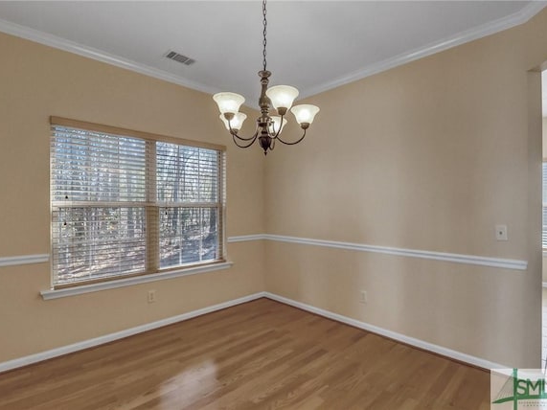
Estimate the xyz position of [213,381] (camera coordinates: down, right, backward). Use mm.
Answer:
(1359, -459, -2185)

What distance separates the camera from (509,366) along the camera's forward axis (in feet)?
7.07

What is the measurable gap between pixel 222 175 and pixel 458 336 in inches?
121

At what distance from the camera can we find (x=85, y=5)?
7.00ft

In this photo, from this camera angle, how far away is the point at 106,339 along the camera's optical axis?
2.83 meters

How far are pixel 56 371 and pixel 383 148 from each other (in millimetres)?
3539

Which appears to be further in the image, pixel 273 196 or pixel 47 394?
pixel 273 196

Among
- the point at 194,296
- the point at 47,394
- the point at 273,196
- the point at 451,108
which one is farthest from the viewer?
the point at 273,196

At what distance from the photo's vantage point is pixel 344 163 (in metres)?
3.25

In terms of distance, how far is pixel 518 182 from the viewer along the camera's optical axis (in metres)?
2.12

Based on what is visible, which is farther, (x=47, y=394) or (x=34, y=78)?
(x=34, y=78)

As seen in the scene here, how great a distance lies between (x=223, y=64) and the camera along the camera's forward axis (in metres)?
2.98

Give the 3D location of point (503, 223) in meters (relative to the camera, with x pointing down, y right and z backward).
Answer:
(0.15, 1.84, -2.19)

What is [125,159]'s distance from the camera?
2.99 meters

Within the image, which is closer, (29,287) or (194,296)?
(29,287)

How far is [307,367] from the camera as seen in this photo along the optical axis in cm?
235

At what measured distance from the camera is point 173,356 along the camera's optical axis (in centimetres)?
255

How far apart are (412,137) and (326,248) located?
1575 millimetres

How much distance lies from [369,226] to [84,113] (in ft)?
9.96

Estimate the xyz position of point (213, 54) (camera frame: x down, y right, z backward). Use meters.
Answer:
(-1.47, -0.58, -2.77)

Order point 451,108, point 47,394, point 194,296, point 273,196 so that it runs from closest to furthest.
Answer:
point 47,394 < point 451,108 < point 194,296 < point 273,196

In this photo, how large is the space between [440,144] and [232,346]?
2.71 m

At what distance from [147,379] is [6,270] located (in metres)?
1.46
